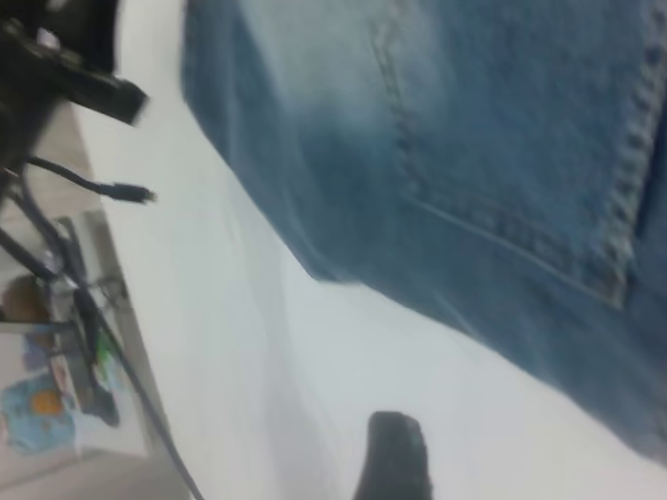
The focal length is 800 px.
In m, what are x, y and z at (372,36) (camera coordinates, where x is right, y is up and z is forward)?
(0.016, 0.088, 0.334)

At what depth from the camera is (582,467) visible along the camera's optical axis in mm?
319

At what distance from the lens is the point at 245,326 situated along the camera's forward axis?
0.616 meters

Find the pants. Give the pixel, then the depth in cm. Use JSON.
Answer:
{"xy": [524, 127], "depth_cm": 27.9}

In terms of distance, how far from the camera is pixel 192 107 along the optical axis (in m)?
0.514

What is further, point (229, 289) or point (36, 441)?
point (36, 441)

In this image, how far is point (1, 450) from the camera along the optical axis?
3231 millimetres

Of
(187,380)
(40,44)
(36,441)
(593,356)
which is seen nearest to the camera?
(593,356)

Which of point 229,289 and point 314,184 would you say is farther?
point 229,289

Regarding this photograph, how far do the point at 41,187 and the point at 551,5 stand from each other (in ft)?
3.124

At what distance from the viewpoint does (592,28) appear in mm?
244

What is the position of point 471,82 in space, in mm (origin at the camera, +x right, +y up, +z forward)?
(50, 61, 294)

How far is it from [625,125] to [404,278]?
141 millimetres

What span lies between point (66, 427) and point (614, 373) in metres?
2.960

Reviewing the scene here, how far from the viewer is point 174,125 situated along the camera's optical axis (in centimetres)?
63.8

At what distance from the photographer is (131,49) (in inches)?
26.87

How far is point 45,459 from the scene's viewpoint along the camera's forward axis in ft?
10.703

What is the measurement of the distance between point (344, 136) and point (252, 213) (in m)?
0.187
